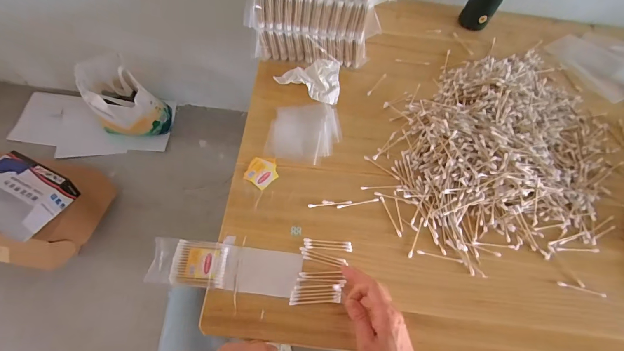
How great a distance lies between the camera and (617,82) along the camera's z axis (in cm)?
72.9

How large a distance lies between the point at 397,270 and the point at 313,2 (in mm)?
482

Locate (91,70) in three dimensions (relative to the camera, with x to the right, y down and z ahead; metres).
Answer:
(-0.869, -0.413, 1.200)

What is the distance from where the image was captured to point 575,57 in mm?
754

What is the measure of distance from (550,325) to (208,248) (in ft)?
1.808

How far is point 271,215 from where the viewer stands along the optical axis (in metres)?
0.521

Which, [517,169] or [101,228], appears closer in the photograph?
[517,169]

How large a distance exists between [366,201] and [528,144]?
0.335 m

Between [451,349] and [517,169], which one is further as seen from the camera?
[517,169]

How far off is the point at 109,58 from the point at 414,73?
1.145 meters

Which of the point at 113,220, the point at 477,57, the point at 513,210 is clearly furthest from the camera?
the point at 113,220

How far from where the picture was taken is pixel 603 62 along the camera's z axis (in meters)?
0.710

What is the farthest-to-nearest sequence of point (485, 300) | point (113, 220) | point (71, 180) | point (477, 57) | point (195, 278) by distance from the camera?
point (113, 220)
point (71, 180)
point (477, 57)
point (485, 300)
point (195, 278)

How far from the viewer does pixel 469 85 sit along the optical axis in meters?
0.657

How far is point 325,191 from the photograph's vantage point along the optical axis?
1.791 feet

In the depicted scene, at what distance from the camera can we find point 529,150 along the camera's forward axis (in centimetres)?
58.9

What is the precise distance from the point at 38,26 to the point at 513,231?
2.312 metres

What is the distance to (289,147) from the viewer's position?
58.3 centimetres

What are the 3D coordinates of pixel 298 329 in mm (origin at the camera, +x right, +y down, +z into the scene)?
(-20, 222, 448)

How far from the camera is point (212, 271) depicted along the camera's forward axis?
1.516 feet

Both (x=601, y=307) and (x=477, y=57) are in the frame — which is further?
(x=477, y=57)

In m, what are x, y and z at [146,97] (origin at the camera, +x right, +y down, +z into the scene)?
(-0.626, -0.292, 1.156)

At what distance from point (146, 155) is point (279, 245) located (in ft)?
3.705
